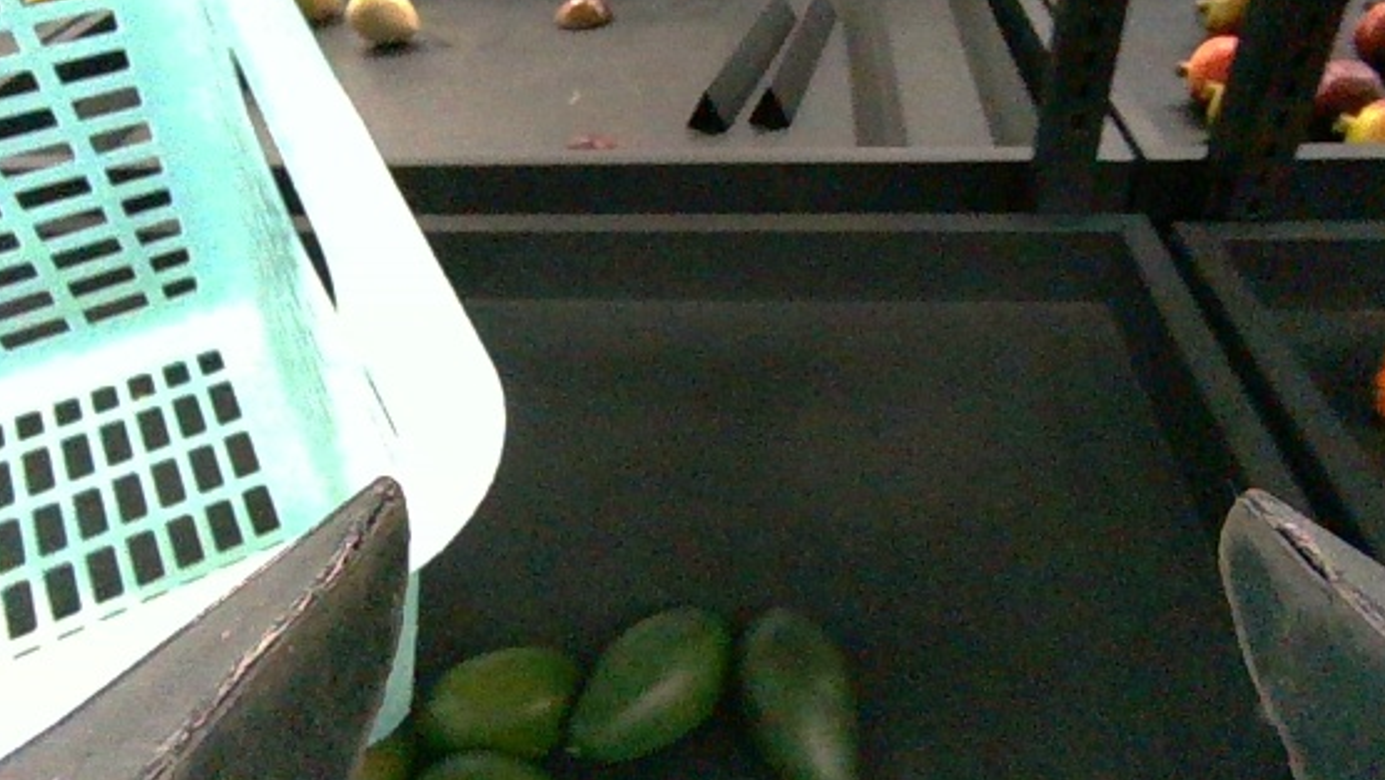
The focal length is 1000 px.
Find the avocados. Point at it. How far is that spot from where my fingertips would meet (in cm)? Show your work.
Where the fingertips would meet: at (811, 521), depth ≈ 10.0 cm
Avocados: at (658, 684), depth ≈ 47.6 cm
Forward = object depth - fingertip depth = 47.6 - 10.0 = 37.6 cm
Right of the fingertips ≈ -4.4 cm
Down from the fingertips ≈ 16.3 cm
Straight-line distance = √(forward² + right² + down²) = √(37.6² + (-4.4)² + 16.3²) = 41.2 cm
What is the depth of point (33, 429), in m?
0.395
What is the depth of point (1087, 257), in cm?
78.0
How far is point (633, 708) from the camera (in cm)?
46.8
